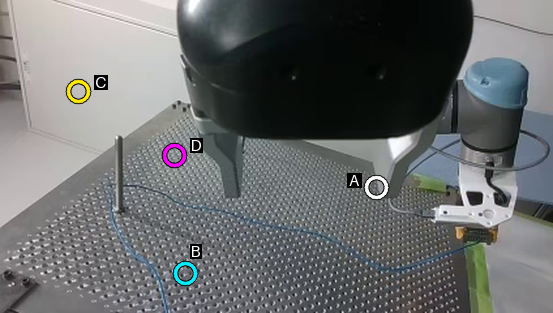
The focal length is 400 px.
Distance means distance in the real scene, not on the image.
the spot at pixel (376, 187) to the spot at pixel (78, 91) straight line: 1457 millimetres
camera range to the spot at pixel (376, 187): 981 millimetres
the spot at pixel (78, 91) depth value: 1792 millimetres
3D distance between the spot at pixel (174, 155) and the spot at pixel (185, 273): 343 millimetres
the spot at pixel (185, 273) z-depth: 642 millimetres
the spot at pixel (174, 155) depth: 907 millimetres
